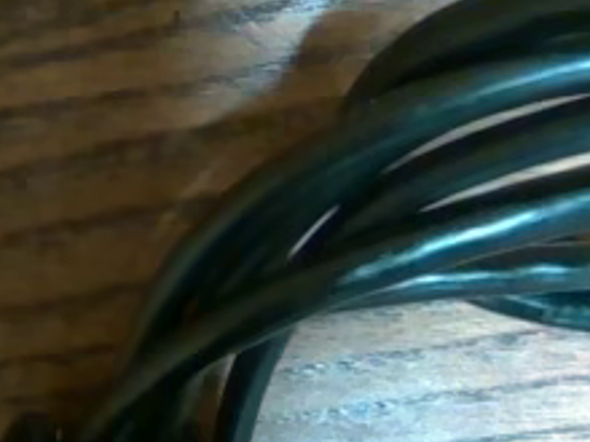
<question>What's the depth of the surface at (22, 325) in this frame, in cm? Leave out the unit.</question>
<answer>9.1</answer>
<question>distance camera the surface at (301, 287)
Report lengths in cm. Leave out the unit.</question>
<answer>8.8</answer>
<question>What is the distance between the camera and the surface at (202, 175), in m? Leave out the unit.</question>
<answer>0.089</answer>
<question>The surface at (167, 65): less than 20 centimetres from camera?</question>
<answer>Yes.</answer>
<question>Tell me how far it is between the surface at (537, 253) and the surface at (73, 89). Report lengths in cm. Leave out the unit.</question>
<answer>5.0</answer>
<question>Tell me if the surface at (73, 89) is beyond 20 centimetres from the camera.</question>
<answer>No.</answer>
